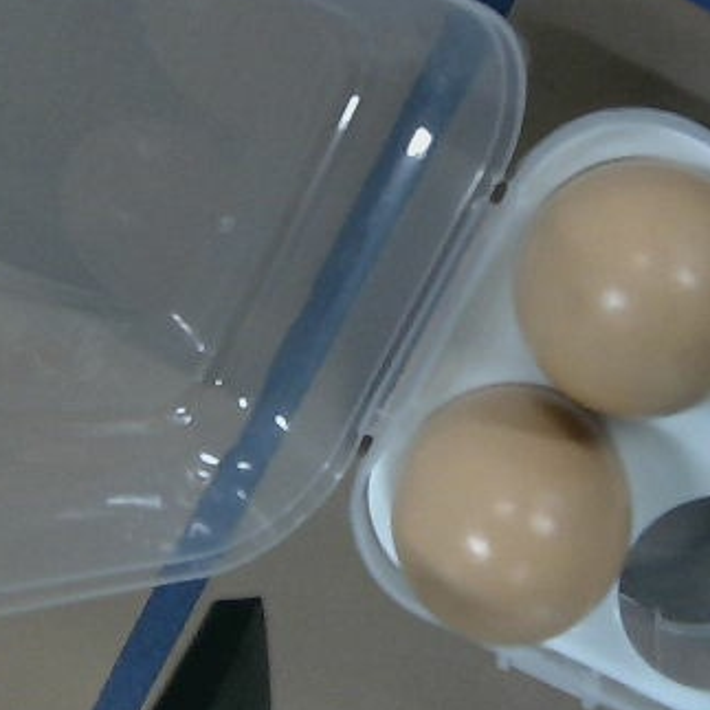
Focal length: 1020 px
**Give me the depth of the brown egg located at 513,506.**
That's 161 mm.

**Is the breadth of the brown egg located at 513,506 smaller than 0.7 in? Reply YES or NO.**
NO.

